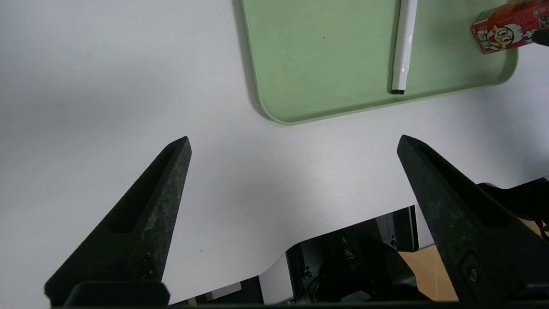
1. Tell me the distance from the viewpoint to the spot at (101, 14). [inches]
9.7
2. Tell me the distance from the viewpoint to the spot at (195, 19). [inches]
10.5
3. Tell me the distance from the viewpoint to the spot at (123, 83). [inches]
10.1
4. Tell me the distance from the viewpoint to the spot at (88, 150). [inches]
10.1
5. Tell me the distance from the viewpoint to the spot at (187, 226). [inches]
11.5
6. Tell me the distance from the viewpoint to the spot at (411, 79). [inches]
13.6
